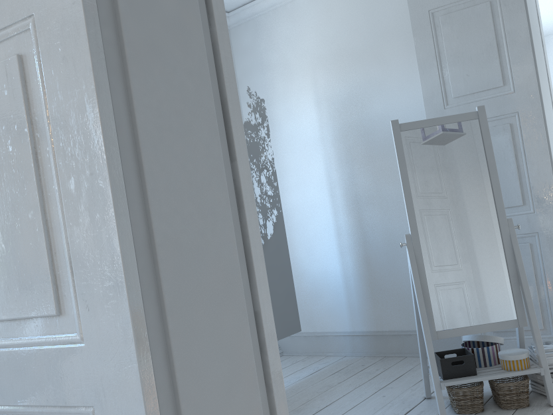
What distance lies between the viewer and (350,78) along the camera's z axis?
4.25m

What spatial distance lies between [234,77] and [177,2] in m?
0.20

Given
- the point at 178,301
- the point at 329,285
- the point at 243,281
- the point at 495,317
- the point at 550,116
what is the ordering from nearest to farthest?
the point at 178,301, the point at 243,281, the point at 495,317, the point at 550,116, the point at 329,285

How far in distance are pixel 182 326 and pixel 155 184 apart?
27 centimetres

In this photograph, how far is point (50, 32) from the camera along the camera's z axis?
1063 mm

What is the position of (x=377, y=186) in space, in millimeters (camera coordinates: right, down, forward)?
(719, -146, 4178)

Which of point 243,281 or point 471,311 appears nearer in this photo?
point 243,281

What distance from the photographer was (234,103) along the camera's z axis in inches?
51.0

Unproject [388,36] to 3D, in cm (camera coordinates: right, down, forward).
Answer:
(77, -117, 404)

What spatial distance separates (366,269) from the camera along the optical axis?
14.0ft

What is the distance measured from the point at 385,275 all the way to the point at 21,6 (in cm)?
344

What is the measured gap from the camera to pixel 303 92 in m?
4.52

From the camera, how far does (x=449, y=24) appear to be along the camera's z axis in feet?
11.9

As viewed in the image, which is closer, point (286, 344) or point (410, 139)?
point (410, 139)

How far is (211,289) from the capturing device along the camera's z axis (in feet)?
3.80

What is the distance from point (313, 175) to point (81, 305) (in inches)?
139

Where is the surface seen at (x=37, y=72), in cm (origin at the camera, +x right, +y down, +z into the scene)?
(-44, -25, 109)

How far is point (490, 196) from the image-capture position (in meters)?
2.98

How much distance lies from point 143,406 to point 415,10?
3328 mm

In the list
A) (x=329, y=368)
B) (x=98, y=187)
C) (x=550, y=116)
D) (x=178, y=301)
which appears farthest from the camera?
(x=329, y=368)

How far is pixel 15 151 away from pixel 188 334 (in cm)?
47

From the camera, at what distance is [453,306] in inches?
115

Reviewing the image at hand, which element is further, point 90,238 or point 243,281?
point 243,281
